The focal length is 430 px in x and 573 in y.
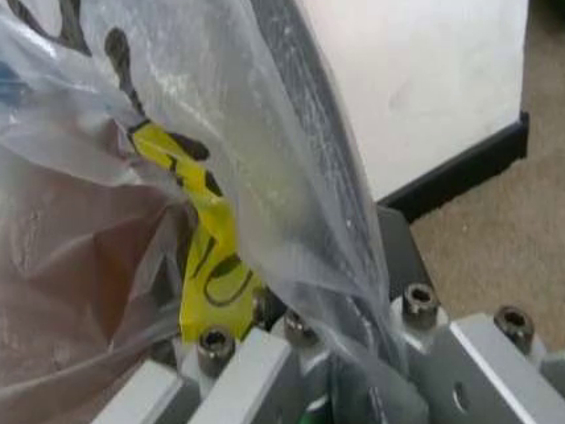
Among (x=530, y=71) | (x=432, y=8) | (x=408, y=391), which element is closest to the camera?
(x=408, y=391)

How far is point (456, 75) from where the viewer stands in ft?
1.687

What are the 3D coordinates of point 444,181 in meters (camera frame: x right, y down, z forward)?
(0.218, -0.031, 0.577)

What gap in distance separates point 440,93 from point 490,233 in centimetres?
15.5

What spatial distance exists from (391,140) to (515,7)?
7.22 inches

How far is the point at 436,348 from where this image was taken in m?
0.087

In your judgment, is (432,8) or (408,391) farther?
(432,8)

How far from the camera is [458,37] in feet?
1.609

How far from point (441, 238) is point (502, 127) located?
142mm

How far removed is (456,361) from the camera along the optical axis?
0.261 ft

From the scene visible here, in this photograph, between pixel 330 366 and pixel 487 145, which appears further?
pixel 487 145

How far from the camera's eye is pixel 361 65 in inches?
18.38

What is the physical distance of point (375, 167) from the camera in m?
0.537

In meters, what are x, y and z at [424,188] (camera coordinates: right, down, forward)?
(0.189, -0.024, 0.570)

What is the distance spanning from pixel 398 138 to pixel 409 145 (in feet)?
0.075

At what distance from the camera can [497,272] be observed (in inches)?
20.51

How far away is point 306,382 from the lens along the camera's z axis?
0.295 feet

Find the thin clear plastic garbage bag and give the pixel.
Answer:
(19, 212)
